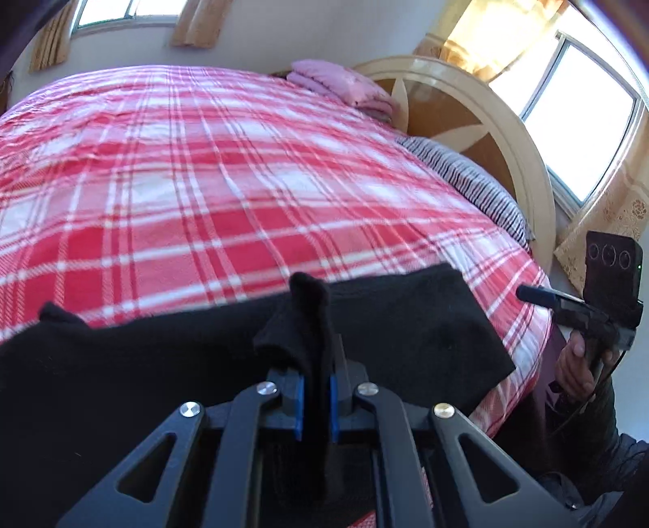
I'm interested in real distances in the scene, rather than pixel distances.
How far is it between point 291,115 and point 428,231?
1.388 feet

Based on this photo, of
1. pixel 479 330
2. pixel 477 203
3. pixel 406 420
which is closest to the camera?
pixel 406 420

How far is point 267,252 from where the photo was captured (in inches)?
7.57

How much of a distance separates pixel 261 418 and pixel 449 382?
167 mm

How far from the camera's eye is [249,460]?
0.159ft

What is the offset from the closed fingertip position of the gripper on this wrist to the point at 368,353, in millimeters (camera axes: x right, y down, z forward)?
(35, 17, 31)

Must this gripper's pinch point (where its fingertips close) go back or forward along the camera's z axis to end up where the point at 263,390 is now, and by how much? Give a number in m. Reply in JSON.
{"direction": "back", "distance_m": 0.051}

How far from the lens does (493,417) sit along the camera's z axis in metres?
0.17

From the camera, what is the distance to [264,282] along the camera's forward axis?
0.567 feet

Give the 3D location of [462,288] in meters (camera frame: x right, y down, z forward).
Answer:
(0.161, 0.013, 0.242)

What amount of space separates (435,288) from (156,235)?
253 mm

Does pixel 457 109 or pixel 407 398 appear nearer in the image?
pixel 407 398

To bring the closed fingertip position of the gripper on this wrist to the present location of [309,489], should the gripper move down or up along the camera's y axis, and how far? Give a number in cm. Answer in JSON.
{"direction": "down", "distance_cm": 8.0}

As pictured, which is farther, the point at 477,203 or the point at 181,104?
the point at 477,203

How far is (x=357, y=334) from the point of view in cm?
16.7

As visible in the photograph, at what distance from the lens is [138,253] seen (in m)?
0.14

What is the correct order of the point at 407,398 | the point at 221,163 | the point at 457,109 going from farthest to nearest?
the point at 457,109 > the point at 221,163 > the point at 407,398

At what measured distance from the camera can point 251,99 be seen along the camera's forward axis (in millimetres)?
492

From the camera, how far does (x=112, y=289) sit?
11.7 centimetres

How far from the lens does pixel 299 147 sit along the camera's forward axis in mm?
366

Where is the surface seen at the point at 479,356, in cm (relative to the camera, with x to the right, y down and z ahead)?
(15.8, 7.7, 19.6)

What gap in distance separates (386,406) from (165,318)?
0.11 meters

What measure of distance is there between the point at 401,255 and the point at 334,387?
0.677 ft

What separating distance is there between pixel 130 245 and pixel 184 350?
94 mm

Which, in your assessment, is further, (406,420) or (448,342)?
(448,342)

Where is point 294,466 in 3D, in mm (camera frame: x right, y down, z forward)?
(-12, 99, 103)

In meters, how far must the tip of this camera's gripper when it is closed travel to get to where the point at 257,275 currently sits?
0.07
